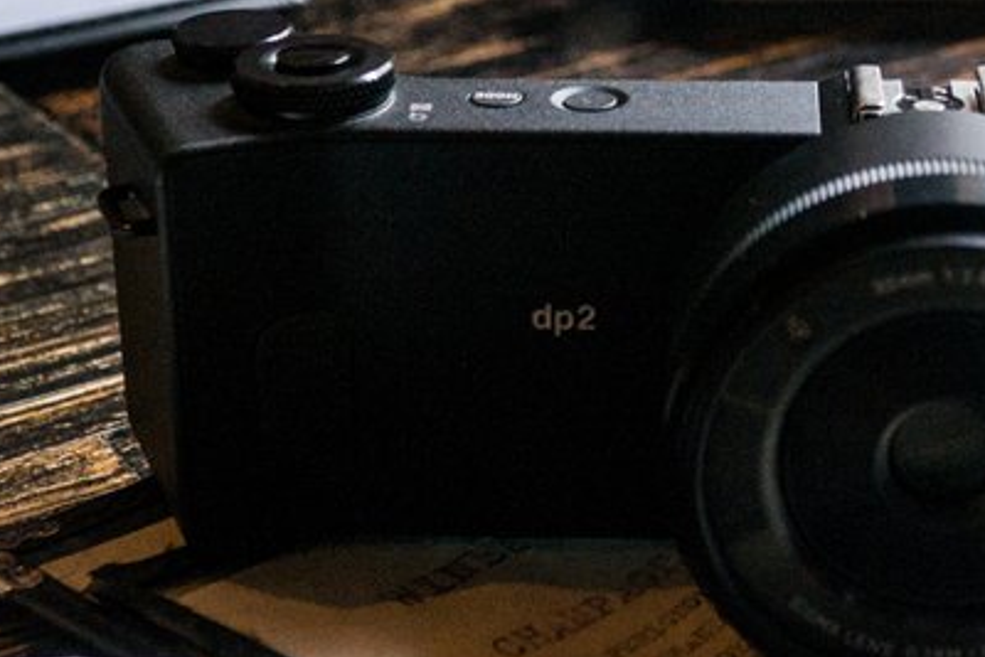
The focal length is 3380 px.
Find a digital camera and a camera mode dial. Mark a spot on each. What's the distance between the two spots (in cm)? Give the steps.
Digital camera: at (712, 328), depth ≈ 43.0 cm
Camera mode dial: at (313, 77), depth ≈ 46.6 cm
Gap in the image plane ≈ 6.4 cm
Depth gap = 46.6 - 43.0 = 3.6 cm
Total distance = sqrt(gap in the image plane^2 + depth gap^2) = sqrt(6.4^2 + 3.6^2) = 7.3 cm
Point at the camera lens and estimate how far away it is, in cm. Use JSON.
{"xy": [949, 412], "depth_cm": 44.5}
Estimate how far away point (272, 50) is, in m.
0.474
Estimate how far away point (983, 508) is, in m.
0.445
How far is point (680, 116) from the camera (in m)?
0.468
